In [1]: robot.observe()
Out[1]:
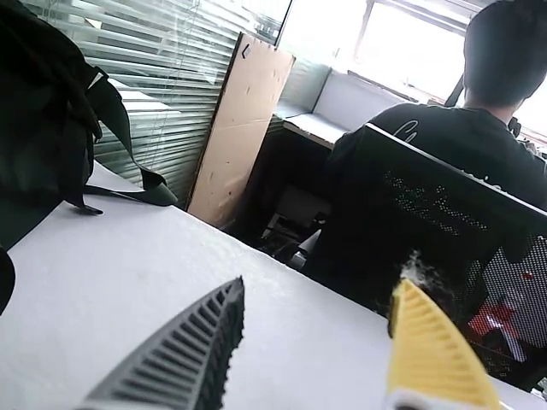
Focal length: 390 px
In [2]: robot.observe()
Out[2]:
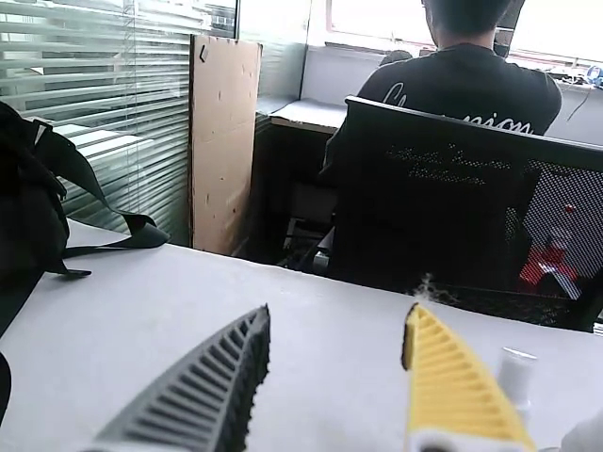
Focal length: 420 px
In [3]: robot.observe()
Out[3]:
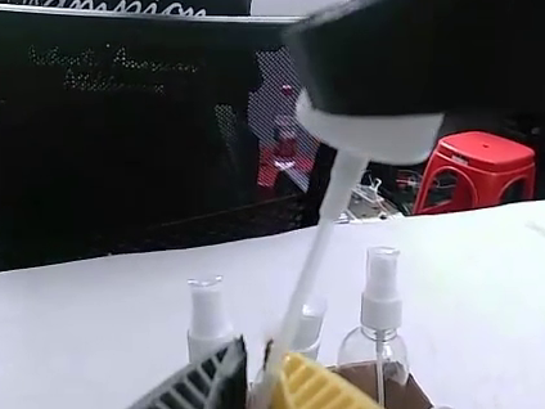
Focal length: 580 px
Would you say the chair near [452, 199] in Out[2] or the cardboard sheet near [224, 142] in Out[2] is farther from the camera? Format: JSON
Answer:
{"estimate": "cardboard sheet"}
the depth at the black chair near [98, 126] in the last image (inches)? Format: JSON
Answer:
{"estimate_in": 25.4}
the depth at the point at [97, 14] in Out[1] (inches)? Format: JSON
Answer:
{"estimate_in": 23.8}
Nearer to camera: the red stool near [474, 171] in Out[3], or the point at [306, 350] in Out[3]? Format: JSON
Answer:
{"estimate": "point at [306, 350] in Out[3]"}
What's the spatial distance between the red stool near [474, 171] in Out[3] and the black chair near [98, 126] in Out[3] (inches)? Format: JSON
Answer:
{"estimate_in": 51.6}
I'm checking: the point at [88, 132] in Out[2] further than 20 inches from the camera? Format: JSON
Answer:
{"estimate": true}
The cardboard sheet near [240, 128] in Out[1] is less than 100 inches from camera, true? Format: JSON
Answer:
{"estimate": true}
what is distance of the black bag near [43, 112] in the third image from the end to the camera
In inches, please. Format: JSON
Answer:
{"estimate_in": 16.7}
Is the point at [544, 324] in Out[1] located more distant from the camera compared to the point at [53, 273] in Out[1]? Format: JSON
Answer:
{"estimate": true}
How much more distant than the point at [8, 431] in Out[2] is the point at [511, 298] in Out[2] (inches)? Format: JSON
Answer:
{"estimate_in": 13.9}
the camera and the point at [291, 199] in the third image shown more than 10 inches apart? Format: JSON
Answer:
{"estimate": true}
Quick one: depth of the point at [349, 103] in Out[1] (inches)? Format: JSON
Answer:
{"estimate_in": 80.6}
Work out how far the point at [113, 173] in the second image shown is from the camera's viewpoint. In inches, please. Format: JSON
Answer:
{"estimate_in": 32.5}
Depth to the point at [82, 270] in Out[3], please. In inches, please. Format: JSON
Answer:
{"estimate_in": 21.4}
